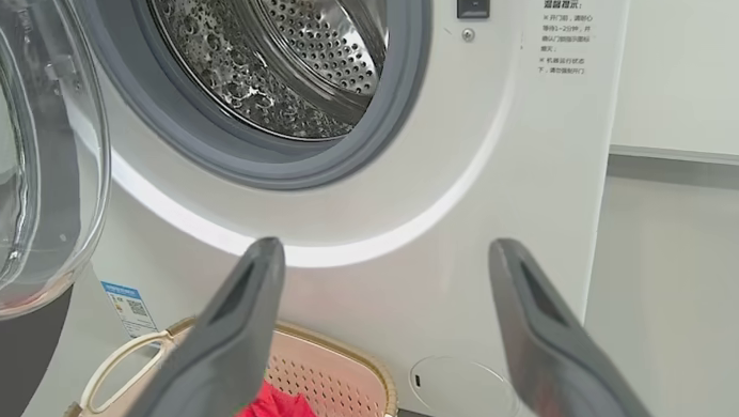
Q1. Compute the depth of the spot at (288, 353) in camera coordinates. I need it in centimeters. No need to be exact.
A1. 55cm

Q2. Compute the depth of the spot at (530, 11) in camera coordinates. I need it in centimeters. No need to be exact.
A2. 30cm

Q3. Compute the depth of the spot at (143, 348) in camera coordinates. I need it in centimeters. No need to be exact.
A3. 55cm

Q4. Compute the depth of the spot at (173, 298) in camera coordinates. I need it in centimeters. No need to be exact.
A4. 61cm

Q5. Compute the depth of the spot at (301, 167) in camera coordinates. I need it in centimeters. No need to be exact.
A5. 45cm

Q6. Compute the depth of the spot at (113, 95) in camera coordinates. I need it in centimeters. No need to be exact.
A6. 48cm

